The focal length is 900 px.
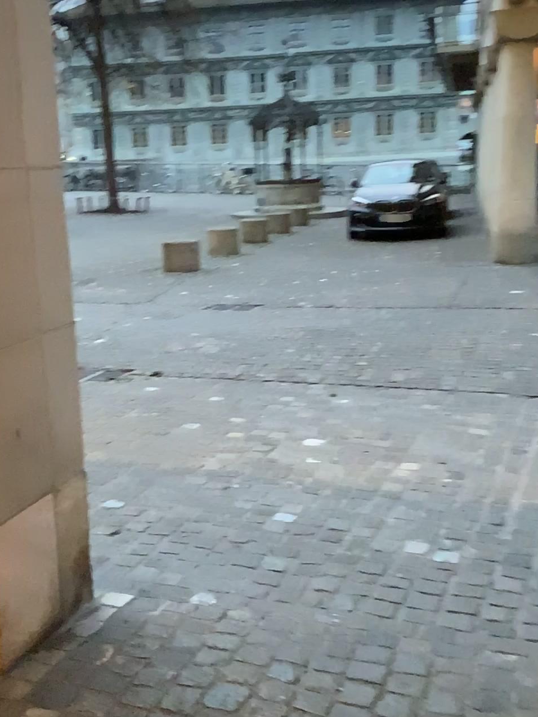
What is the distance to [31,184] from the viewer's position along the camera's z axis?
230cm

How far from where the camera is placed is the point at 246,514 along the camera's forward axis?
348cm

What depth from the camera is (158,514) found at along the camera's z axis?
11.5 ft

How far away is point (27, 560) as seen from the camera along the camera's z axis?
241cm

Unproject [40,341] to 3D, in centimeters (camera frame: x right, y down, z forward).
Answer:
(-63, -5, 242)

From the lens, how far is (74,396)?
2.64 m

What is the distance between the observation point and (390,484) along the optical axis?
12.4 ft

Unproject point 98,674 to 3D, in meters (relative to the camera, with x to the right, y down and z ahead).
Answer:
(-0.44, 0.81, 2.31)

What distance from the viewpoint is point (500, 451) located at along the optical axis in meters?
4.23

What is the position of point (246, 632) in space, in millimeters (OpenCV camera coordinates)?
(-64, 770, 2545)

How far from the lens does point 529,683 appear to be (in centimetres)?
230

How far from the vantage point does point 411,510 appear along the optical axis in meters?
3.51
